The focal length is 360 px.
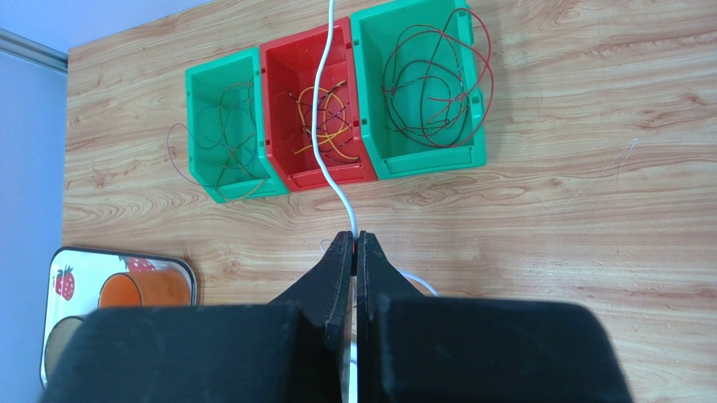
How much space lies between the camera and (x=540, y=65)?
0.394 metres

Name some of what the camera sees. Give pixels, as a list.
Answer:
- whitish cable [315,120]

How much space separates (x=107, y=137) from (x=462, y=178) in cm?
63.3

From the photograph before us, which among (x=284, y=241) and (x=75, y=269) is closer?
(x=284, y=241)

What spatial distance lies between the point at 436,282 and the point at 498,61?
0.265 metres

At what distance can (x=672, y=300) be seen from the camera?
338 mm

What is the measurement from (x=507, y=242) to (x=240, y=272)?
364 mm

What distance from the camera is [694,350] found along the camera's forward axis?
330mm

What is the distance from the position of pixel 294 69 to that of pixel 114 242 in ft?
1.469

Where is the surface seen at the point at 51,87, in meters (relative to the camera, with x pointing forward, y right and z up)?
(0.735, -0.621, 0.232)

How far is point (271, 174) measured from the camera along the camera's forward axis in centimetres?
44.8

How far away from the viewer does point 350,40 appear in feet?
1.293

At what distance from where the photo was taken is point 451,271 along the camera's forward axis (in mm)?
415

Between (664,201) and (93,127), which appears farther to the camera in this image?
(93,127)

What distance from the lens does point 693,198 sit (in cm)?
33.7

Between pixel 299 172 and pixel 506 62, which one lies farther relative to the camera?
pixel 299 172

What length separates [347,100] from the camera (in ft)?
1.558

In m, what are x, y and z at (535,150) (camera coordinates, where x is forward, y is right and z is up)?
(0.391, 0.197, 0.054)
